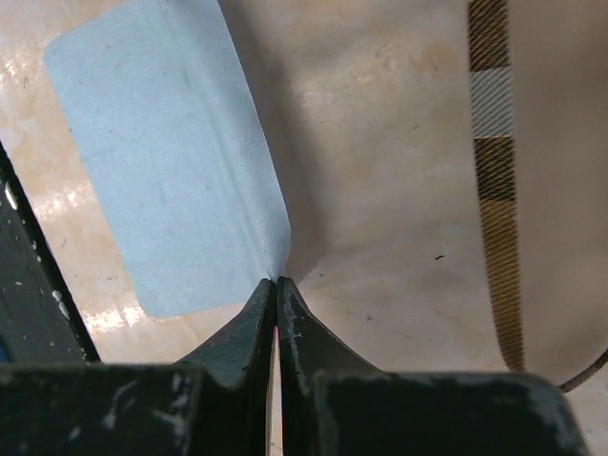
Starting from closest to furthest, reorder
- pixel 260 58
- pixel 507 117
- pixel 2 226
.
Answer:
pixel 507 117
pixel 260 58
pixel 2 226

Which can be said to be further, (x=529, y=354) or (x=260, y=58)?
(x=260, y=58)

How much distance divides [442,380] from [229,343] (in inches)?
2.36

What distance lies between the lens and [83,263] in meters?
0.213

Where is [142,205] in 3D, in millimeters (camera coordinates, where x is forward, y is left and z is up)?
(194, 78, 11)

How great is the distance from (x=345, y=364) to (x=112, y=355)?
19.4 cm

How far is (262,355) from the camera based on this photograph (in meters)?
0.080

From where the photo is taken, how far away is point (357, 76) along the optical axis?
0.155 m

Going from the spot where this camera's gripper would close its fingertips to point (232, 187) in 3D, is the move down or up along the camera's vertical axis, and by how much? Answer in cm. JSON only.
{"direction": "up", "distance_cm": 3.9}

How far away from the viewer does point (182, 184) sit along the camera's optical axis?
0.185m

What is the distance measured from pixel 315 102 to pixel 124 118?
3.50 inches

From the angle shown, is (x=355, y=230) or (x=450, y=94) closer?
(x=450, y=94)

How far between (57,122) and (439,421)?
0.218m

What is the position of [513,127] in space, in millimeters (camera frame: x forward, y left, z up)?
(101, -51, 24)

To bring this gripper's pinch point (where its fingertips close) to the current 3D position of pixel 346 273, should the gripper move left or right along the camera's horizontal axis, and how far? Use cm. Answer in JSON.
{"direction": "right", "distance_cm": 2.8}

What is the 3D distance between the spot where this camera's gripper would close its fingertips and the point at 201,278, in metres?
0.062

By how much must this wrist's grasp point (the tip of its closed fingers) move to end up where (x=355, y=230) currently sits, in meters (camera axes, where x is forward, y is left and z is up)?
(0.022, -0.031, 0.021)

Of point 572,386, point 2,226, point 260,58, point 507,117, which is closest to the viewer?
point 507,117

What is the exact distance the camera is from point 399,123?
0.510 ft

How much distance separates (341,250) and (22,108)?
171 mm

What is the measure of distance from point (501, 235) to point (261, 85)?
0.105 meters

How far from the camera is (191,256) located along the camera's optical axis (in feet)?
0.637

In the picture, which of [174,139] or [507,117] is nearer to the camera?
[507,117]

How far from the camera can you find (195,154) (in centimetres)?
17.9

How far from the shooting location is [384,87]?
0.153 meters

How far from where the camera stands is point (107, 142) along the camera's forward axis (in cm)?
18.9

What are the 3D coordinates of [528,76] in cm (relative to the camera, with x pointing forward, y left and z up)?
(14.1, -7.6, 5.1)
